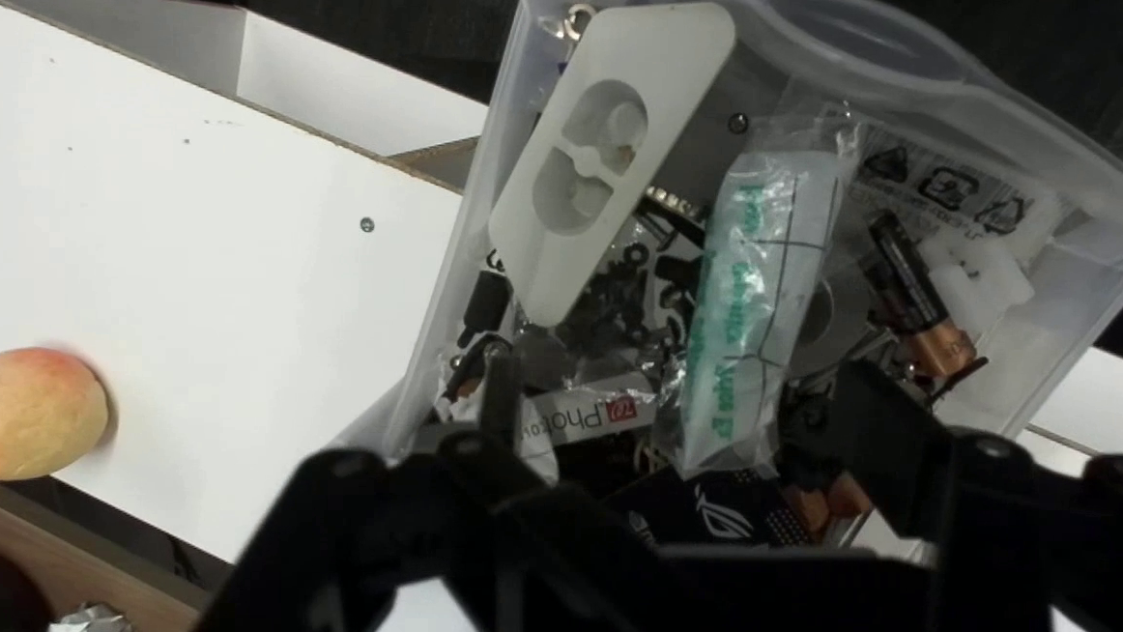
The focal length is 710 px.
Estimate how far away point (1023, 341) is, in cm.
18.1
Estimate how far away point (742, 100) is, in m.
0.181
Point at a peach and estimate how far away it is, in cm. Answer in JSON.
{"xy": [26, 414], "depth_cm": 39.3}
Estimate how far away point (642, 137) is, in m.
0.182
